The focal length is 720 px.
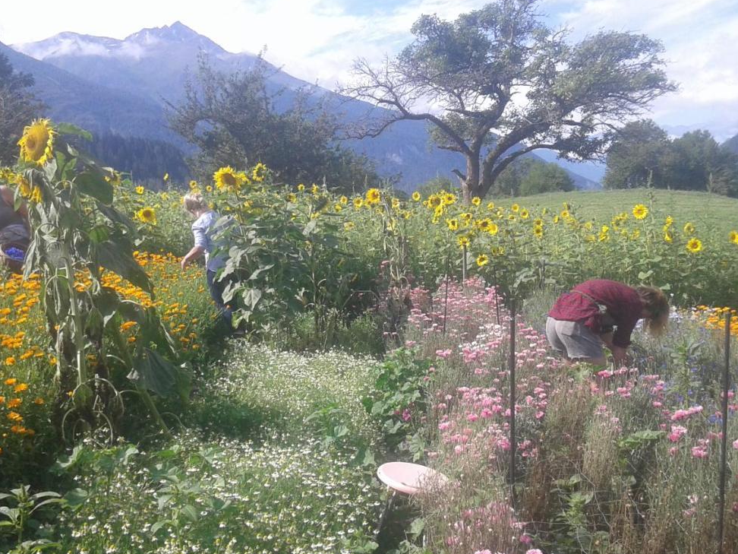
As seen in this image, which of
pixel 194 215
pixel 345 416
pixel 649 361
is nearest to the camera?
pixel 345 416

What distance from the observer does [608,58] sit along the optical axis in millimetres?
26651

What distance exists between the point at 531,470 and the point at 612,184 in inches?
1502

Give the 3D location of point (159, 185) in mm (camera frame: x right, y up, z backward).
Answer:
(-4169, 1815, -14180)

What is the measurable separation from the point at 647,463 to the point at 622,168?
3185cm

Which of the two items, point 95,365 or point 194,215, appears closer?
point 95,365

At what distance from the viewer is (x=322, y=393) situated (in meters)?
3.96

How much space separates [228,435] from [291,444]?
39cm

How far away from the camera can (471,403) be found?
3.32 meters

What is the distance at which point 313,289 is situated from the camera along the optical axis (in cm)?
560

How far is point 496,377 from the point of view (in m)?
3.92

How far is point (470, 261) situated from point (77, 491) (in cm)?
473

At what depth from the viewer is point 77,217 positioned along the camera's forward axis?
283 centimetres

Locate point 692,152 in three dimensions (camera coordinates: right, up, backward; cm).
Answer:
(2274, 878, -5181)

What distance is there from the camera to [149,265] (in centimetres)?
666

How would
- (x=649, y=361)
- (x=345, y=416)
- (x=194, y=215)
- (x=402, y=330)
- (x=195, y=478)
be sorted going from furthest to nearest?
(x=194, y=215)
(x=402, y=330)
(x=649, y=361)
(x=345, y=416)
(x=195, y=478)

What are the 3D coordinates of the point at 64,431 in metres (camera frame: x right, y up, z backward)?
(-1.36, -0.69, -3.16)

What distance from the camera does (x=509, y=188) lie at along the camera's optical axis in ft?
141

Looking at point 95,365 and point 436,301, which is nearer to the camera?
point 95,365

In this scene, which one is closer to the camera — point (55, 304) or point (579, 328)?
point (55, 304)

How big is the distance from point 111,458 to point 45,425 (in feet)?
1.76

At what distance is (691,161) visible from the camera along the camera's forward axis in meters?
49.8

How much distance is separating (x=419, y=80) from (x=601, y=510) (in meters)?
26.9
